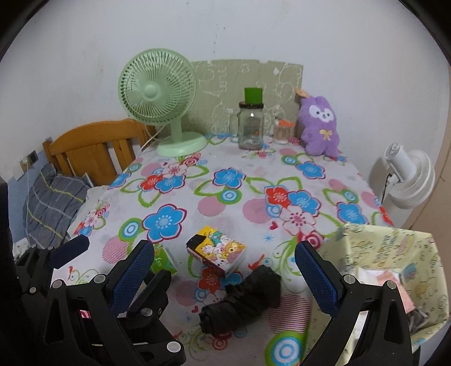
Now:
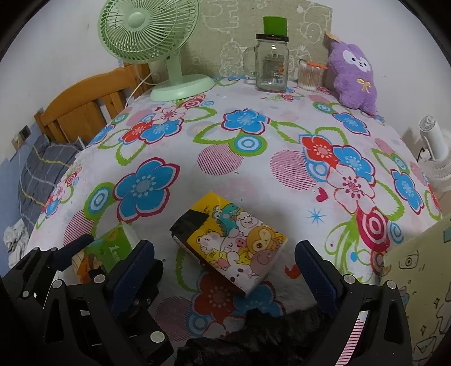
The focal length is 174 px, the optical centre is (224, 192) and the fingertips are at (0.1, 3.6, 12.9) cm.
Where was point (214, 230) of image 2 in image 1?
[209, 244]
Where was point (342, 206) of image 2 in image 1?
[287, 231]
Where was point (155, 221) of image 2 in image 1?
[174, 242]
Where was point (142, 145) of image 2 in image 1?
[158, 194]
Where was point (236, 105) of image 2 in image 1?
[223, 164]
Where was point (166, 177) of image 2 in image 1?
[178, 217]
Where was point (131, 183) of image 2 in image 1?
[155, 220]
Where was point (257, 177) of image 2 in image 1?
[233, 217]
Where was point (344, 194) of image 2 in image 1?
[290, 224]
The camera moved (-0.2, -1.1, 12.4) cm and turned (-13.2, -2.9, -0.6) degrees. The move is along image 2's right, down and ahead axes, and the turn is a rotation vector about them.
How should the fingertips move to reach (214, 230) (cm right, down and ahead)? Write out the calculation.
Match in image 1: (209, 244)
Lens distortion: small
Without the rotation = (209, 244) rotated by (13.2, 2.9, 0.6) degrees = (218, 202)
Disparity in y = 202 - 230 = -28 px
Pixels from centre = 202 - 192 = 10 px
Depth = (focal length * move down - pixels from centre * move ahead) / disparity = (174 * (-1.1) - 10 * 12.4) / (-28) = (-191.4 - 124) / (-28) = -315.4 / (-28) = 11.3 cm
Right of the camera = (x - centre x) * depth / focal length = (214 - 224) * 11.3 / 174 = -0.6 cm
Down from the camera = (y - centre y) * depth / focal length = (230 - 192) * 11.3 / 174 = 2.5 cm
Offset = (right, down, depth) - fingertips = (-0.6, 2.5, 11.3) - (0.1, 3.6, 12.9) = (-0.7, -1.1, -1.6) cm
Between the fingers? maybe
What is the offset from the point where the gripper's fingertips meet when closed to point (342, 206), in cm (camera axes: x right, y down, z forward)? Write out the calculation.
Match in image 1: (287, 231)
Lens distortion: too large to triangulate
Depth: about 14.6 cm
Right of the camera: about 11.9 cm
Down from the camera: about 1.3 cm
Offset = (right, down, depth) - fingertips = (11.9, 1.3, 14.6) - (0.1, 3.6, 12.9) = (11.8, -2.3, 1.7) cm
Between the fingers? no
